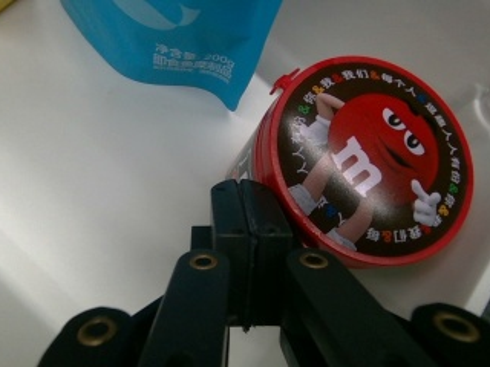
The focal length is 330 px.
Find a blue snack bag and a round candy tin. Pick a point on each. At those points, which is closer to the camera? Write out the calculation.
Blue snack bag: pixel (173, 42), depth ≈ 13.5 cm
Round candy tin: pixel (356, 149), depth ≈ 8.8 cm
Depths: 8.8 < 13.5
Closer to the camera: round candy tin
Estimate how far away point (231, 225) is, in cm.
8.2
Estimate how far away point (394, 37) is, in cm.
14.2
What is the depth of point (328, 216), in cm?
8.5
